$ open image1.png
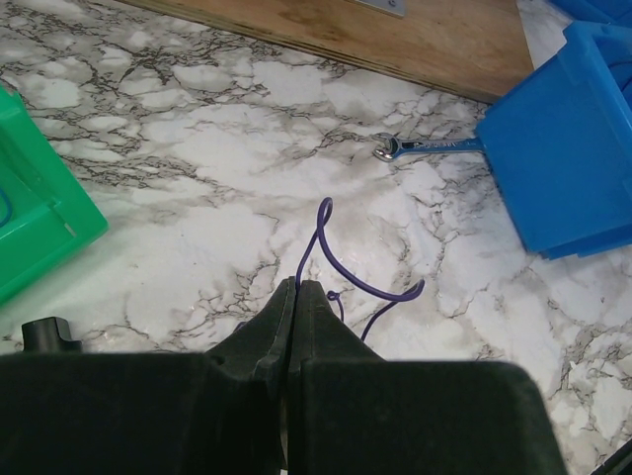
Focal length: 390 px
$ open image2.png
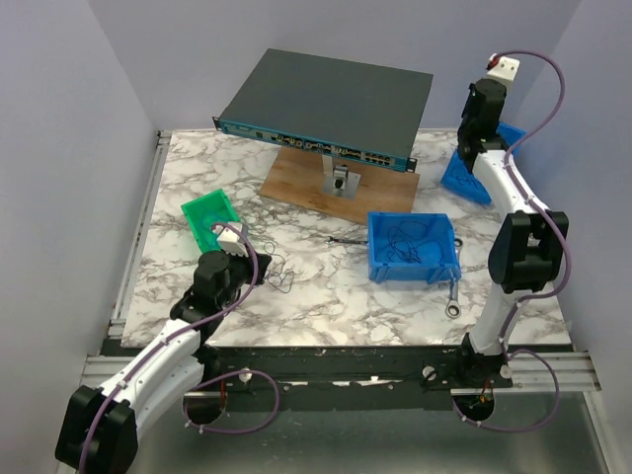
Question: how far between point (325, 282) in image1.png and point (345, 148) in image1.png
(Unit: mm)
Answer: 109 millimeters

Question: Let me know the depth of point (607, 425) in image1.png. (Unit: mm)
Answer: 314 millimeters

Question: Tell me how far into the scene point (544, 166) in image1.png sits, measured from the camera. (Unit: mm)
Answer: 307 millimeters

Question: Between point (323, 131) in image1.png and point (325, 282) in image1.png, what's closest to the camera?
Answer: Point (325, 282) in image1.png

